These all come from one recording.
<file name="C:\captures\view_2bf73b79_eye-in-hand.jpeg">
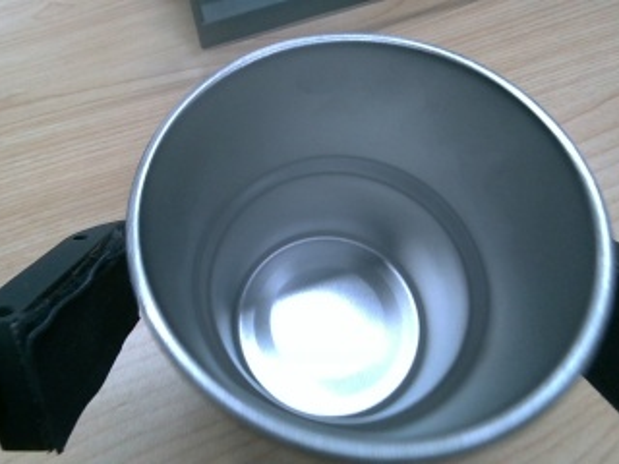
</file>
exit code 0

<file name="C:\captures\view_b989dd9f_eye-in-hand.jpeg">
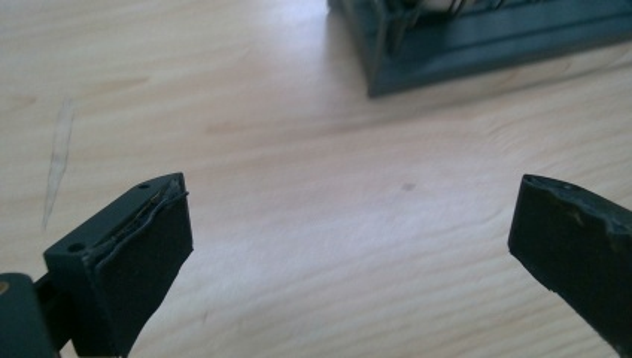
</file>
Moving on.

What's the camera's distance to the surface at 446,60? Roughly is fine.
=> 22 cm.
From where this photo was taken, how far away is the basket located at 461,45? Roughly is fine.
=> 22 cm.
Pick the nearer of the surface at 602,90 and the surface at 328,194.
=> The surface at 328,194.
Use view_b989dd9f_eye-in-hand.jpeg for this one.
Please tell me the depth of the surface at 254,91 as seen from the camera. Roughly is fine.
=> 21 cm.
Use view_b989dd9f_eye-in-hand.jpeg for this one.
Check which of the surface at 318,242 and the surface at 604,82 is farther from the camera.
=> The surface at 604,82.
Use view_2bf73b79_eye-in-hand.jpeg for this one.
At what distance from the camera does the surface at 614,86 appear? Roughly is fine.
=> 20 cm.
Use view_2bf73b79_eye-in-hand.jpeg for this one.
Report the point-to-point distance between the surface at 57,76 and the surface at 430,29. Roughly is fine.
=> 18 cm.
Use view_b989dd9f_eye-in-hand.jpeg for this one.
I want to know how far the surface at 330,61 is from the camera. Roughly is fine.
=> 23 cm.
